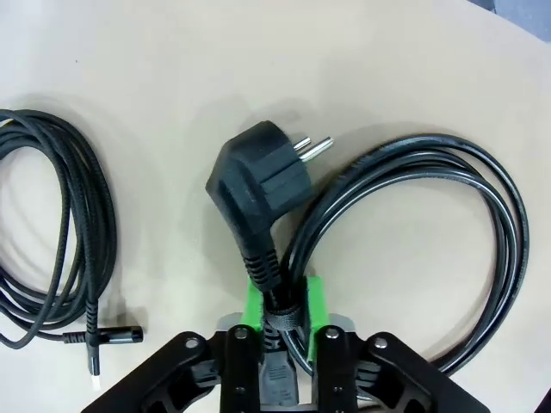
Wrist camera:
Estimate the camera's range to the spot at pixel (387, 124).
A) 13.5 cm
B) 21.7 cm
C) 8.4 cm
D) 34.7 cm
A
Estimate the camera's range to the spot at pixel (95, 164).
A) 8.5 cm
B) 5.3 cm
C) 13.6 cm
C
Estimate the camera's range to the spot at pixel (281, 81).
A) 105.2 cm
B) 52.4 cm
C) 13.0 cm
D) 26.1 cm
C
